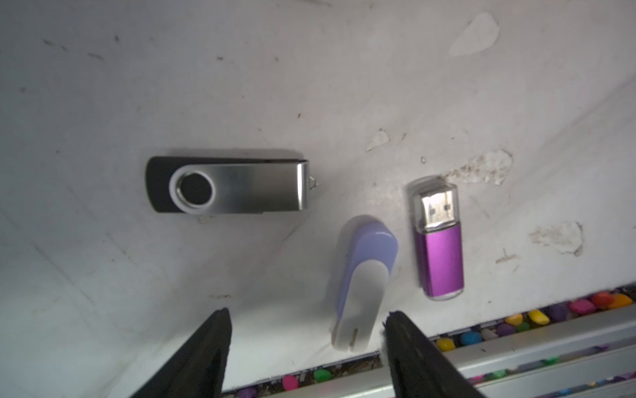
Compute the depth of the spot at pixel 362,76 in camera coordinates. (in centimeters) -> 8.2 cm.
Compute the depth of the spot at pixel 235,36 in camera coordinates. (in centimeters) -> 7.4 cm.
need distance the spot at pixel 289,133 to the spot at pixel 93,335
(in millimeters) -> 124 mm.
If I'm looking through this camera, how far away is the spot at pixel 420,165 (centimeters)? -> 9.4 cm.
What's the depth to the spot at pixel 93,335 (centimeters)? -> 10.3 cm.
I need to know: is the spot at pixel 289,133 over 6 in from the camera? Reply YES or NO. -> NO.
